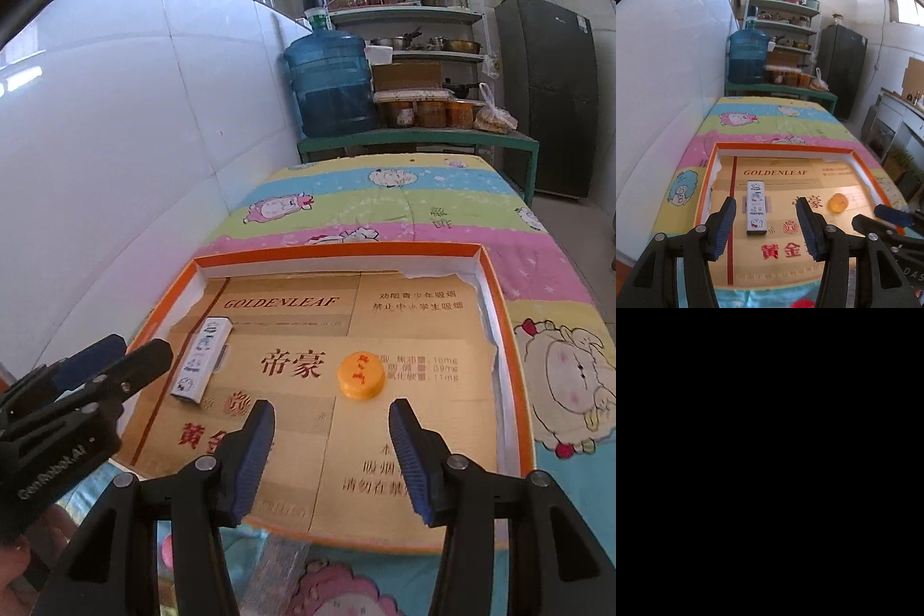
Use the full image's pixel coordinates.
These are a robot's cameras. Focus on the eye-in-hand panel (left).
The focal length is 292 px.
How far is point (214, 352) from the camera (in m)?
0.22
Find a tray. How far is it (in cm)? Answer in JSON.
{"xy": [337, 250], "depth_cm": 26.2}
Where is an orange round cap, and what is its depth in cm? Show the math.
Pixel: (361, 377)
Endpoints: (336, 376), (385, 376)
Span in the image = 385 - 336 = 49 px
Real span ≈ 3.1 cm
Depth = focal length * real span / span in the image = 292 * 3.1 / 49 = 18.5 cm
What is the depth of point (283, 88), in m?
0.67
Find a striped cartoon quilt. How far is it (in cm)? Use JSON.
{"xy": [398, 199], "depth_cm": 38.4}
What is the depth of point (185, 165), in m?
0.36
